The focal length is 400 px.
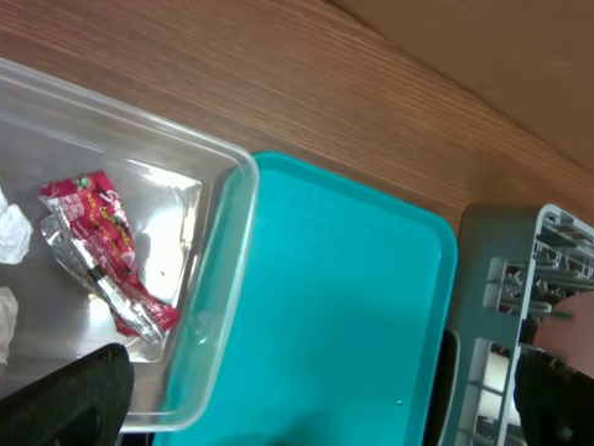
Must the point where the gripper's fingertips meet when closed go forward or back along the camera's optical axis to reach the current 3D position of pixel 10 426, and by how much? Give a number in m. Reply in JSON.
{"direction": "back", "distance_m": 0.032}

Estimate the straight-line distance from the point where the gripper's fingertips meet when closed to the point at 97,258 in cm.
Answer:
24.7

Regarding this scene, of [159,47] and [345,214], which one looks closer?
[159,47]

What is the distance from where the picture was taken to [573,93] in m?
0.470

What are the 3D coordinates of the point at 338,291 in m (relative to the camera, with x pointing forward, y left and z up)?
(0.434, -0.045, -0.074)

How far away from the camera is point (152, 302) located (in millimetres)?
315

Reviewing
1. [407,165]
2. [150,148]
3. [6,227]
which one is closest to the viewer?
[6,227]

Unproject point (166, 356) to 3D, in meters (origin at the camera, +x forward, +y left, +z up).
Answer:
(0.345, 0.109, -0.112)

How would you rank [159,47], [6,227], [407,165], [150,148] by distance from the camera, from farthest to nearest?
[407,165], [159,47], [150,148], [6,227]

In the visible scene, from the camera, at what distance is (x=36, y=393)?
7.0 cm

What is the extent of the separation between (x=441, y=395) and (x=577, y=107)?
16.11 inches

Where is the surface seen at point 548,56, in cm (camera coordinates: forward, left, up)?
(41.8, -27.5, 18.2)

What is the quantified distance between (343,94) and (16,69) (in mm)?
305

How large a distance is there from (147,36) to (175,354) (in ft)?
0.895

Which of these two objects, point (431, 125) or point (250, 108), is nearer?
point (250, 108)

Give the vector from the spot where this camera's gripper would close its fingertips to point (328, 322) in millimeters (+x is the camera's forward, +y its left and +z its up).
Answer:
(332, -28, -72)

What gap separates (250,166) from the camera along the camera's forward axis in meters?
0.277

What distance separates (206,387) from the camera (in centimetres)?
25.8

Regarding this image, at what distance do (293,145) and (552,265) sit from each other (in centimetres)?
41.9

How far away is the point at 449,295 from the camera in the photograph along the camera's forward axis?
0.489 meters

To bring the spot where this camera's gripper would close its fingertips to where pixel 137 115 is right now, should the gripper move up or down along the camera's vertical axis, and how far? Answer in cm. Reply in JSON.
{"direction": "up", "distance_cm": 9.8}

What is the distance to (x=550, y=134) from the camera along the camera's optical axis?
0.587m

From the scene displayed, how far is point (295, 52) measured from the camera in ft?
1.369

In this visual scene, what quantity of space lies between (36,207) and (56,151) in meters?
0.044

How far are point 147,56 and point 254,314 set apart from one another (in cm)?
24.9

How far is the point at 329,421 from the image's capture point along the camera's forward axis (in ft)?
1.392

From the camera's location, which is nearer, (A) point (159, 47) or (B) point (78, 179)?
(B) point (78, 179)
